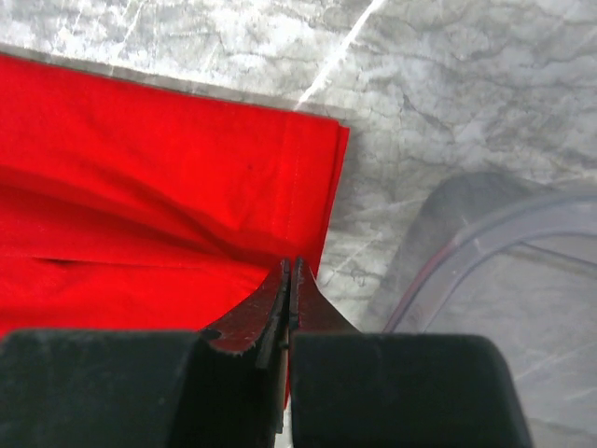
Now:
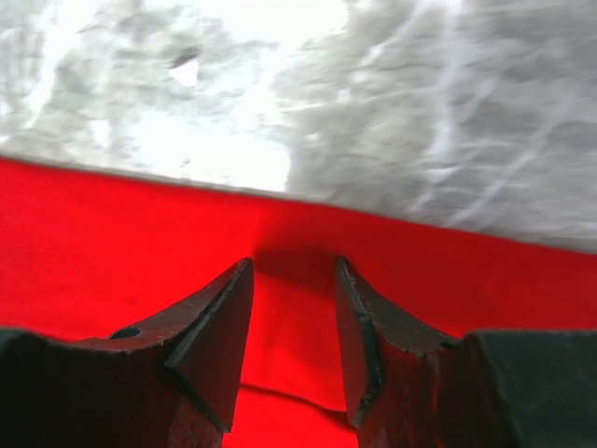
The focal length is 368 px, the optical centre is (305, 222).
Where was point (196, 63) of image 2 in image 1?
out of view
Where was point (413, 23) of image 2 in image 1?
out of view
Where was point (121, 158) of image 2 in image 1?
out of view
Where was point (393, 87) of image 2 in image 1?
out of view
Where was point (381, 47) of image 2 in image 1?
out of view
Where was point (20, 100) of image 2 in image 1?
out of view
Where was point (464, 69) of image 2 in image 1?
out of view
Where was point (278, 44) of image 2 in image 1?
out of view
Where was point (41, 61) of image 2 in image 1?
out of view
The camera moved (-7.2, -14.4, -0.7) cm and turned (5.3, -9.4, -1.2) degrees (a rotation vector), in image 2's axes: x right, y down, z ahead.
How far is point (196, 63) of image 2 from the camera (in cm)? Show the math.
Match in image 1: out of view, so can't triangulate
Depth by eye ≈ 12.9 cm
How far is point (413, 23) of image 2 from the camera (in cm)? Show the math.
Match in image 1: out of view, so can't triangulate
Depth by eye ≈ 11.1 cm
